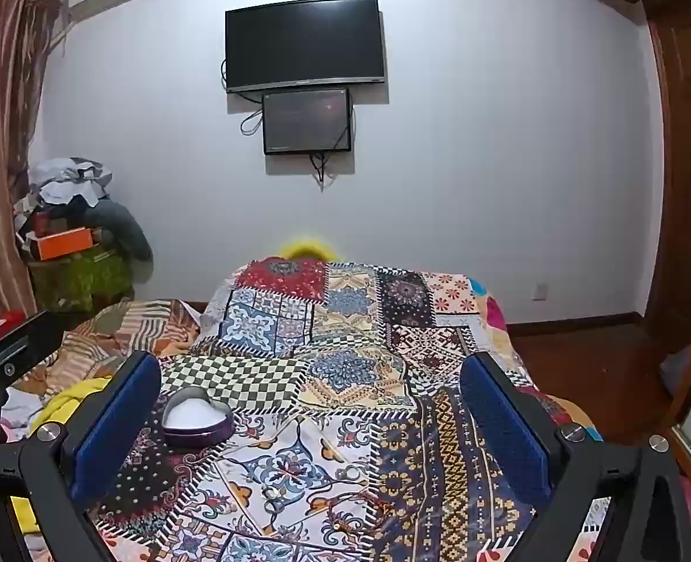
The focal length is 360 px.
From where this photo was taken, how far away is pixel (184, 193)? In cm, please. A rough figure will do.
164 centimetres
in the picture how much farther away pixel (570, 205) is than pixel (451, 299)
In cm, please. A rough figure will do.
65 centimetres
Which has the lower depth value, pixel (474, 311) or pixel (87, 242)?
Pixel (474, 311)
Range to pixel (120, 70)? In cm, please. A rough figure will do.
142 centimetres
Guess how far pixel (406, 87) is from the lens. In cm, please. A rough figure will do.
145 centimetres
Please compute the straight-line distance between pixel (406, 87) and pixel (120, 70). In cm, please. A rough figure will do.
153 centimetres
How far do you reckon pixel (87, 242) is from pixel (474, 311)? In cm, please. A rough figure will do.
160 centimetres
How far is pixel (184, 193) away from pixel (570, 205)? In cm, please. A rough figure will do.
201 centimetres
